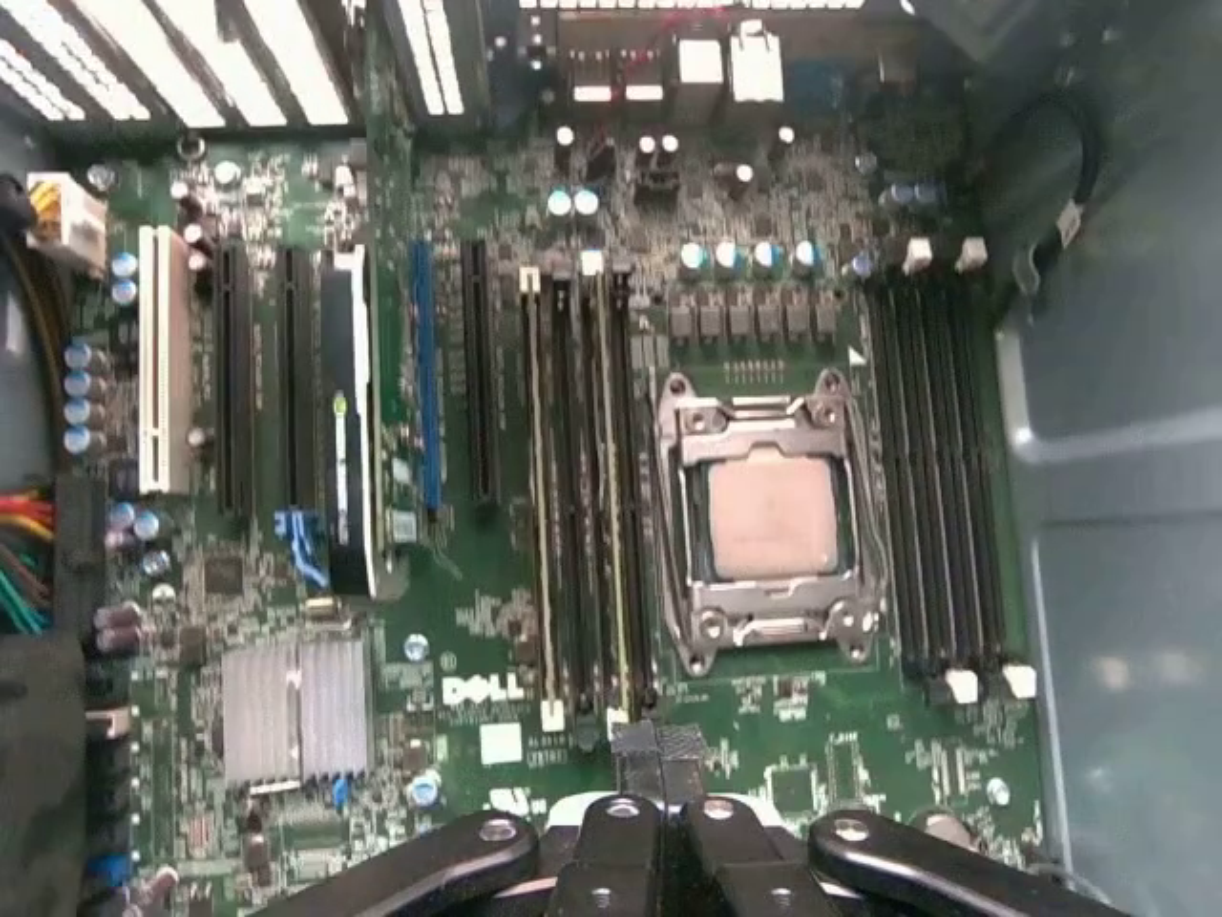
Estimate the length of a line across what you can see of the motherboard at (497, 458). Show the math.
Physical size ≈ 30.5 cm
Edges: (108, 485), (998, 425)
Size in the image = √((998 - 108)² + (485 - 425)²) = 892 px
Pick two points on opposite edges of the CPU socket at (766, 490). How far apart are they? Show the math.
Physical size ≈ 8.4 cm
Edges: (758, 397), (779, 642)
Size in the image = √((779 - 758)² + (642 - 397)²) = 246 px
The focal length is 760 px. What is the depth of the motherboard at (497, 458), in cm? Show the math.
Depth = focal length · physical size / size in the image = 760 · 30.5 / 892 = 26.0 cm
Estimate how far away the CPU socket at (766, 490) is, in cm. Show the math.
Depth = focal length · physical size / size in the image = 760 · 8.4 / 246 = 26.0 cm
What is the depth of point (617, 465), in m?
0.259
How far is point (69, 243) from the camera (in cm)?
23.4
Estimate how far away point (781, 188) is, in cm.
27.7
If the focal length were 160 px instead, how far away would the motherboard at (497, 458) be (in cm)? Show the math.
Depth = focal length · physical size / size in the image = 160 · 30.5 / 892 = 5.5 cm
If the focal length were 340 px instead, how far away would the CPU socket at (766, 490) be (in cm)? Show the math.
Depth = focal length · physical size / size in the image = 340 · 8.4 / 246 = 11.6 cm
